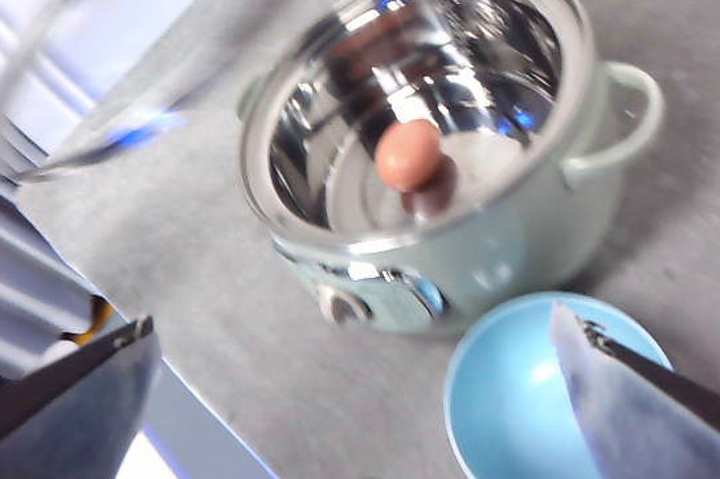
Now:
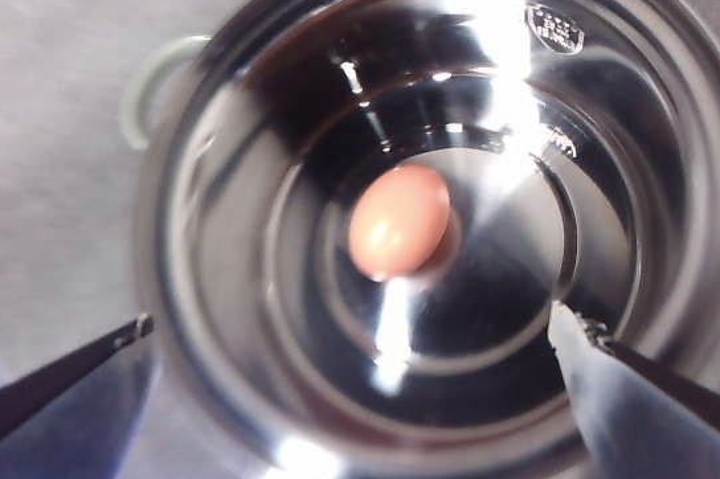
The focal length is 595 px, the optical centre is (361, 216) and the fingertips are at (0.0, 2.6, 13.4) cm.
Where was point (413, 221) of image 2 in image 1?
[412, 150]
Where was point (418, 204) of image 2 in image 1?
[415, 141]
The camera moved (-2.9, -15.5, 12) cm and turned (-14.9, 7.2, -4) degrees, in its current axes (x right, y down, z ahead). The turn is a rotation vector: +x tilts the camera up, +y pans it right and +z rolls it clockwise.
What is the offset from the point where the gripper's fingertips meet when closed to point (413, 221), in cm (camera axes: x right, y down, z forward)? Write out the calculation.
Same point in image 1: (412, 150)
Lens distortion: small
Without the rotation = (412, 150) rotated by (14.9, -7.2, 4) degrees = (348, -13)
Shift in y = -13 - 221 = -234 px
Pixels from centre = -13 - 216 = -229 px
Depth = (focal length * move down - pixels from centre * move ahead) / shift = (595 * (-15.5) - (-229) * 12) / (-234) = (-9222.5 - (-2748)) / (-234) = -6474.5 / (-234) = 27.7 cm
Right of the camera = (x - centre x) * depth / focal length = (413 - 361) * 27.7 / 595 = 2.4 cm
Down from the camera = (y - centre y) * depth / focal length = (221 - 216) * 27.7 / 595 = 0.2 cm
From the fingertips = (right, down, depth) - fingertips = (2.4, 0.2, 27.7) - (0.0, 2.6, 13.4) = (2.4, -2.4, 14.3) cm
Would the fingertips close on that exact spot? no
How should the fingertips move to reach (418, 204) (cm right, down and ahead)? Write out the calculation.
Same point in image 1: (415, 141)
Lens distortion: small
Without the rotation = (415, 141) rotated by (14.9, -7.2, 4) degrees = (352, -23)
Shift in y = -23 - 204 = -227 px
Pixels from centre = -23 - 216 = -239 px
Depth = (focal length * move down - pixels from centre * move ahead) / shift = (595 * (-15.5) - (-239) * 12) / (-227) = (-9222.5 - (-2868)) / (-227) = -6354.5 / (-227) = 28.0 cm
Right of the camera = (x - centre x) * depth / focal length = (418 - 361) * 28.0 / 595 = 2.7 cm
Down from the camera = (y - centre y) * depth / focal length = (204 - 216) * 28.0 / 595 = -0.6 cm
From the fingertips = (right, down, depth) - fingertips = (2.7, -0.6, 28.0) - (0.0, 2.6, 13.4) = (2.7, -3.2, 14.6) cm
Would the fingertips close on that exact spot? no
